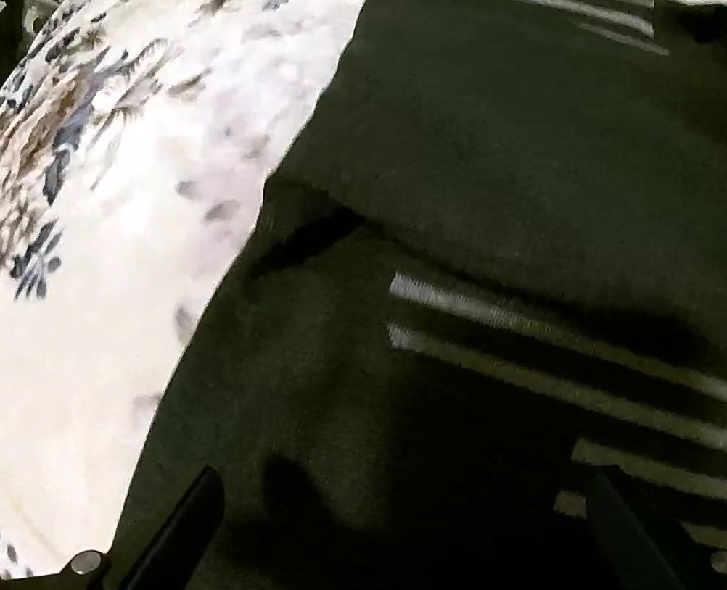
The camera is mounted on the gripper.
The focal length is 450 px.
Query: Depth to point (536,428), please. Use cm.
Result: around 12.7 cm
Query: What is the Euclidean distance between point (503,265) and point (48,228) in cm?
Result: around 26.6 cm
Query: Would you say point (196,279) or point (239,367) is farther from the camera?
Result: point (196,279)
